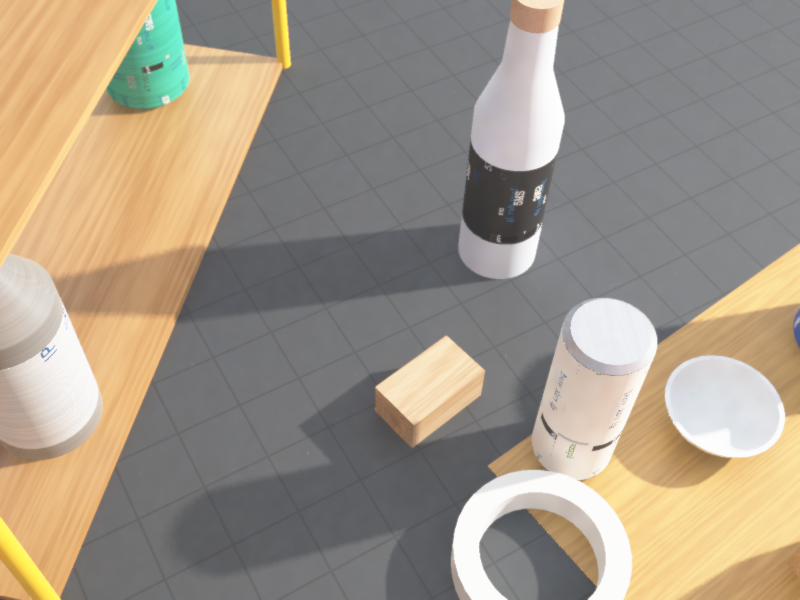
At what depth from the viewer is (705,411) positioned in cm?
64.8

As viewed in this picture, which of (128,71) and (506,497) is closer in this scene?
(506,497)

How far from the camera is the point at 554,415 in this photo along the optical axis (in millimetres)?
572

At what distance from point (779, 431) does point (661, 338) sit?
109 millimetres

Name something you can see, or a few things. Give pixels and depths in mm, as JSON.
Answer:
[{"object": "bowl", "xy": [724, 406], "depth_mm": 651}, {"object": "bottle", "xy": [513, 147], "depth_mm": 612}]

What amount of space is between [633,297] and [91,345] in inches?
15.65

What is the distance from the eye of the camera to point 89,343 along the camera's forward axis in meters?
0.667

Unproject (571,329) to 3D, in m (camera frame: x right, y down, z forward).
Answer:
(0.096, 0.016, 0.527)

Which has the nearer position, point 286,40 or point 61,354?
point 61,354

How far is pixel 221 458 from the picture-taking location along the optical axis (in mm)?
622

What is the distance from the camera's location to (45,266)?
0.708m

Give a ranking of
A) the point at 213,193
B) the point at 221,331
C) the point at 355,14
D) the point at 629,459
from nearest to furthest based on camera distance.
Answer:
the point at 629,459 < the point at 221,331 < the point at 213,193 < the point at 355,14

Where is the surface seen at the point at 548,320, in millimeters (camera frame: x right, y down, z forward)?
(110, 15, 697)

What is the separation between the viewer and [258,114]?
2.675 ft

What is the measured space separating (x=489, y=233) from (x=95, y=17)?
30.0cm

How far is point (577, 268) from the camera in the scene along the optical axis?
0.728 meters

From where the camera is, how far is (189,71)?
2.780 ft

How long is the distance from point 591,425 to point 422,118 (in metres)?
0.368
